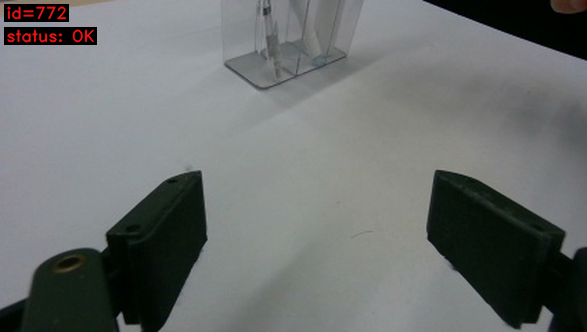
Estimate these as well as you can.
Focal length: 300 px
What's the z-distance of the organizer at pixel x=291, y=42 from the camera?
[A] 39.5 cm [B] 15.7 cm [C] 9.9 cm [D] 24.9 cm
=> D
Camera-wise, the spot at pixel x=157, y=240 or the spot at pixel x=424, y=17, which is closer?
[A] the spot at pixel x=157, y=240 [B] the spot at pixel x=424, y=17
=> A
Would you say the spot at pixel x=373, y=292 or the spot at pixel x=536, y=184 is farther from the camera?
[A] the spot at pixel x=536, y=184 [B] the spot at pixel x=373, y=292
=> A
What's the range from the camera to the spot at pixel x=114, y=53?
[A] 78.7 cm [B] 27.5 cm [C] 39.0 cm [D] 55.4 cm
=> B
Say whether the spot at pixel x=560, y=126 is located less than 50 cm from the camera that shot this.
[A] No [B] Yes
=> B
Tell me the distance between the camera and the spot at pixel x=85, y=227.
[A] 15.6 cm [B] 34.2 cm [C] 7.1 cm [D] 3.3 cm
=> A
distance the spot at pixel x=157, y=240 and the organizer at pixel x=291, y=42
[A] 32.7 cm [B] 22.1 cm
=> B
